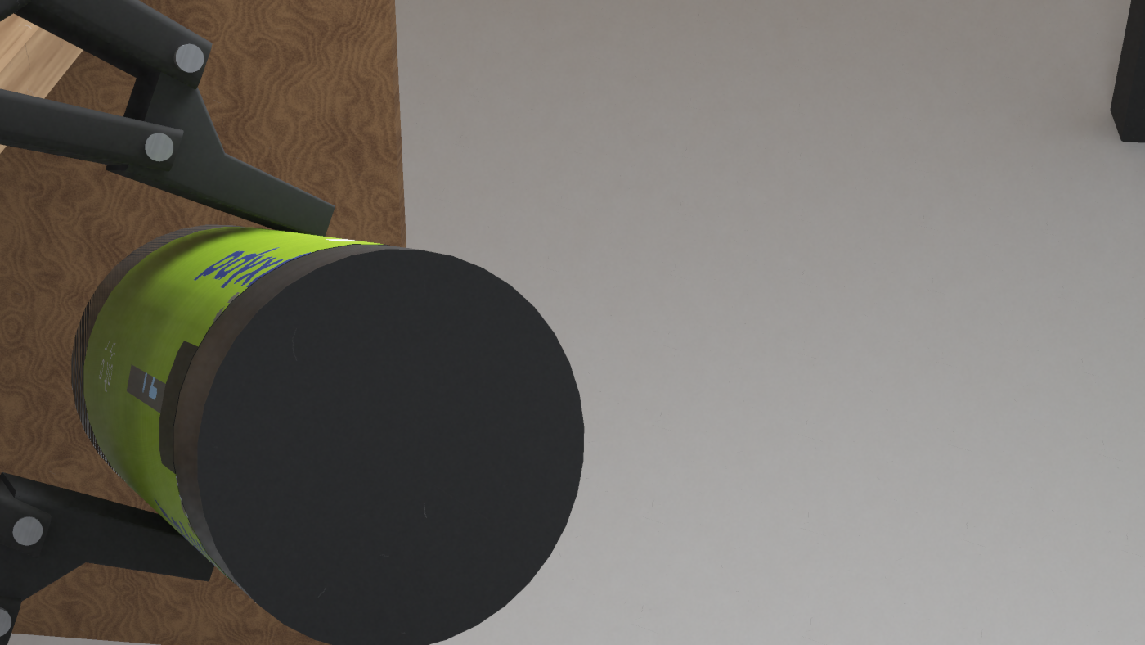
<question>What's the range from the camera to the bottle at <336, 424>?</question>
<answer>Depth: 0.231 meters.</answer>
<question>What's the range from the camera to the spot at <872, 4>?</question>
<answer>Depth: 2.946 meters.</answer>
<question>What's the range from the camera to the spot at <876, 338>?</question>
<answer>Depth: 2.096 meters.</answer>
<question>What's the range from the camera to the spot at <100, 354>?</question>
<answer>Depth: 0.296 meters.</answer>
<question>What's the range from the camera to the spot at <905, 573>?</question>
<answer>Depth: 1.743 meters.</answer>
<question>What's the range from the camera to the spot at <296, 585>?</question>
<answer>Depth: 0.230 meters.</answer>
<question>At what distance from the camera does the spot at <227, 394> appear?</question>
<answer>Close to 0.225 meters.</answer>
